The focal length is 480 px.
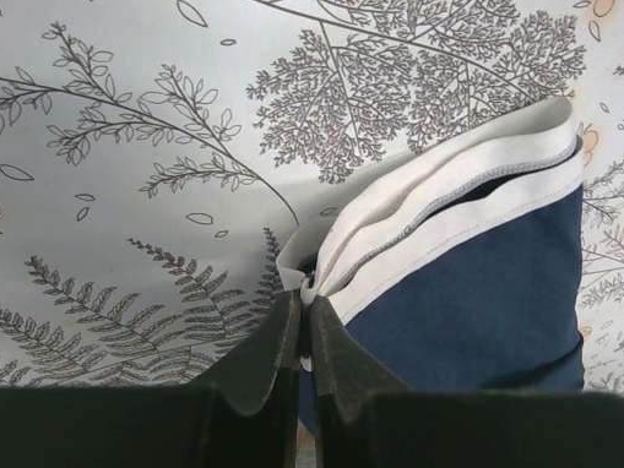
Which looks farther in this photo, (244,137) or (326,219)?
(326,219)

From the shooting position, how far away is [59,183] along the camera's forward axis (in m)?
0.131

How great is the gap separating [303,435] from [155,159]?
15.7 centimetres

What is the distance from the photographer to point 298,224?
0.544ft

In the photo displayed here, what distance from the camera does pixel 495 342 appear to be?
0.219 metres

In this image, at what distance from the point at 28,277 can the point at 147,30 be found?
0.081 meters

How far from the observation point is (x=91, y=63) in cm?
11.9

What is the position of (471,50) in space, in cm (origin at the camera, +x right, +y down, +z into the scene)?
(5.0, -5.8, 15.3)

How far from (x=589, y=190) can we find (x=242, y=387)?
7.51 inches

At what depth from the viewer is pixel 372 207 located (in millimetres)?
166

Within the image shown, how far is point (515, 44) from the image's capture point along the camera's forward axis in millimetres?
158

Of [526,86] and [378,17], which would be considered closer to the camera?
[378,17]

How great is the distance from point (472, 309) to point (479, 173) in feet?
0.204

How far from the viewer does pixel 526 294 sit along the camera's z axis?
0.209 m

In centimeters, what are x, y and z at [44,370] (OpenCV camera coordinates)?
(-9.2, 4.7, 16.2)

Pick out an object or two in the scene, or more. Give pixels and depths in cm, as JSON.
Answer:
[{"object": "small navy blue fabric briefs", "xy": [478, 292], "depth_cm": 20.0}]

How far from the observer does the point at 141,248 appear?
0.150 m
